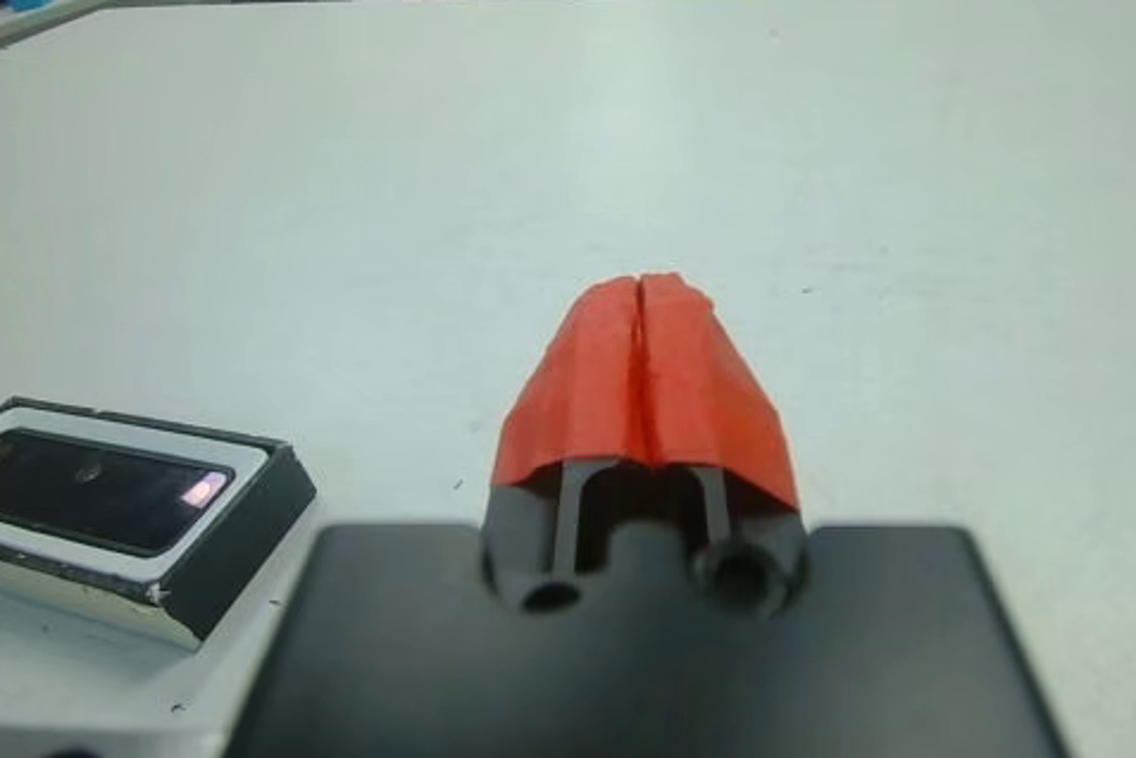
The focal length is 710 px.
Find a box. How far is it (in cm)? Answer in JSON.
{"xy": [175, 589], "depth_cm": 15.9}
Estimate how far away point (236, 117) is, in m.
0.472
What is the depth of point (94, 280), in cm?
31.5
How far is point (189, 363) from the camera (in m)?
0.257
